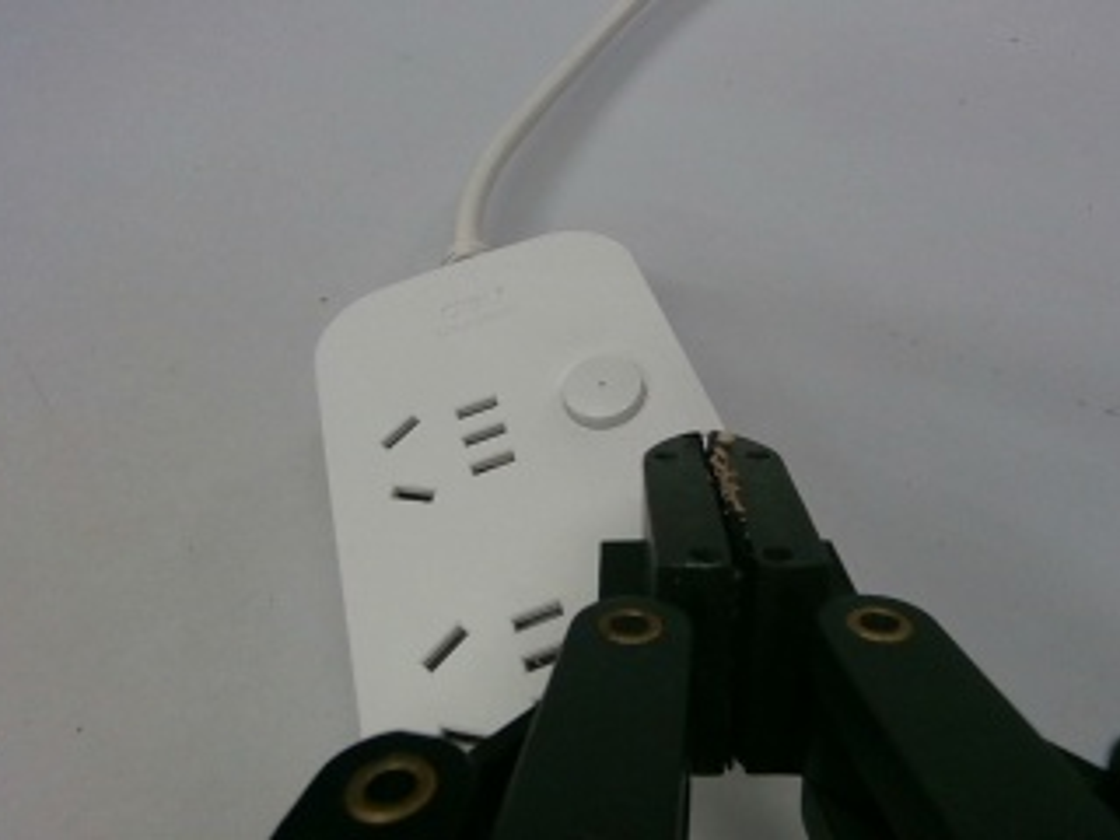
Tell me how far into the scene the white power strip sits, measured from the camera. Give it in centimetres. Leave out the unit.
14.0
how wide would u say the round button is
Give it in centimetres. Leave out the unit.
1.4
